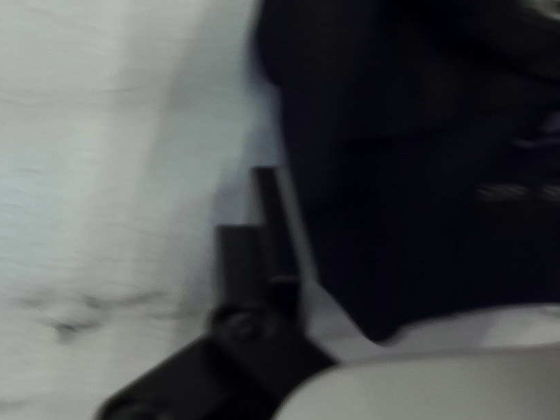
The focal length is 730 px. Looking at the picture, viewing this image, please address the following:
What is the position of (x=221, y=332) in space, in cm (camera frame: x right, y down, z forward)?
(-0.9, 1.7, 10.3)

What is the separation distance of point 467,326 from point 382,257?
0.12 m

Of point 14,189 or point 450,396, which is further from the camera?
point 14,189

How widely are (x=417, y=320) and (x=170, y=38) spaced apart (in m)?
0.14

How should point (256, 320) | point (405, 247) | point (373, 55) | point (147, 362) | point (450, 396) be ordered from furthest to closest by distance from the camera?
point (147, 362), point (405, 247), point (373, 55), point (256, 320), point (450, 396)

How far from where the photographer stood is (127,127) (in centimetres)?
20.5

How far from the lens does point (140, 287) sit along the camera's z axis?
24.5cm

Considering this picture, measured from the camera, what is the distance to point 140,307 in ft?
0.82

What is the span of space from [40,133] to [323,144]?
0.08 meters

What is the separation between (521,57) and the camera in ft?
0.63

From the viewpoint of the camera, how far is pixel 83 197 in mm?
214

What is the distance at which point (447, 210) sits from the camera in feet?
0.71

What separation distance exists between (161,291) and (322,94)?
0.334 ft

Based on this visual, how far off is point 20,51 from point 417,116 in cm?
10.6

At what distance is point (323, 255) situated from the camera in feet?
0.76

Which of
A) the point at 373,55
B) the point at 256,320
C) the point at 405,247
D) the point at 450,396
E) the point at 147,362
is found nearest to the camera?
the point at 450,396

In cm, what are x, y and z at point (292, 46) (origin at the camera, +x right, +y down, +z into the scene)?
(0.3, -4.1, 18.0)

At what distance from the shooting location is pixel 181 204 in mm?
230

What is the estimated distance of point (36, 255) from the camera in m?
0.22

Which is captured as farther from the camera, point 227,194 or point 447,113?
point 227,194

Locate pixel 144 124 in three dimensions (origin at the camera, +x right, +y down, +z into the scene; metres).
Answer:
(-0.039, -0.025, 0.207)
